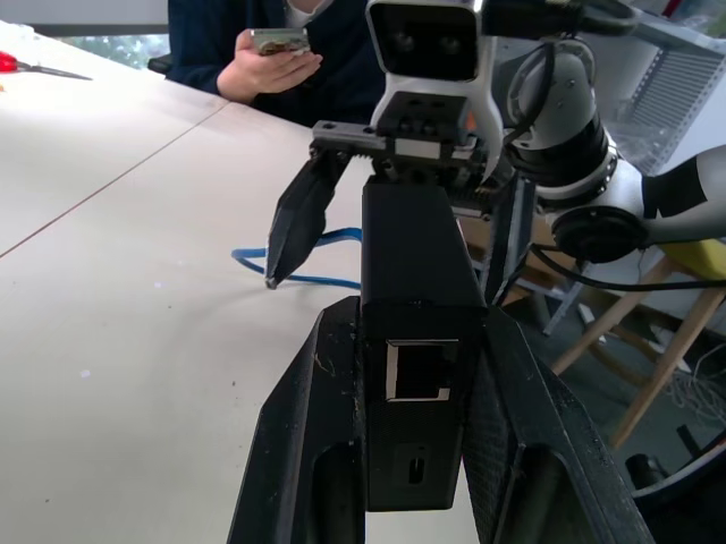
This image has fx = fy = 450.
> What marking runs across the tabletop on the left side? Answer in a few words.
A thin reddish line
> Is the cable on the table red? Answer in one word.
No
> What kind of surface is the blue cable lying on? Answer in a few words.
A white tabletop
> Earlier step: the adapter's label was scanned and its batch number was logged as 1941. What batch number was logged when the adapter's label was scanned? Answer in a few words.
Batch number 1941
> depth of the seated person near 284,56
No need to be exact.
Approx. 61cm.
